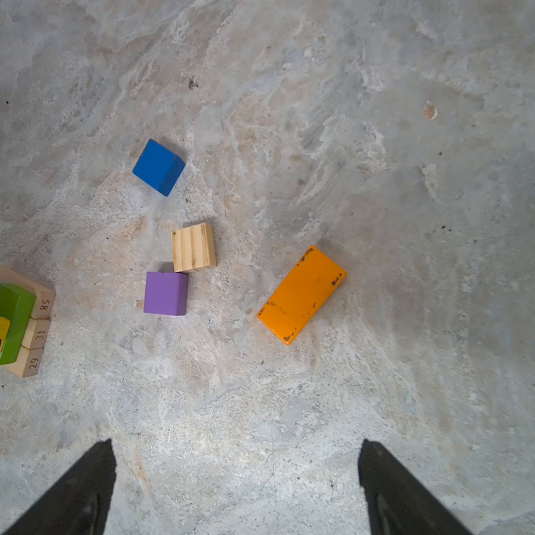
Does a push to the left in the image carry the ribbed tan block at (193, 247) toward or away from the orange bar? Answer: away from
Which is horizontally closer to the right edge of the image, the orange bar or the dark-blue cube at (157, 166)? Answer: the orange bar
For a person standing where the camera is and facing the same way, which hand, right or left, is farther from the purple cube at (166, 294)? Answer: right
Suppose another picture is butted against this photo's left edge. Is the purple cube at (166, 294) nearer that shared border than the opposite edge? Answer: yes
Which of the gripper's sides, right or left, faces away from the dark-blue cube at (157, 166) from the wrist camera's view? Answer: right
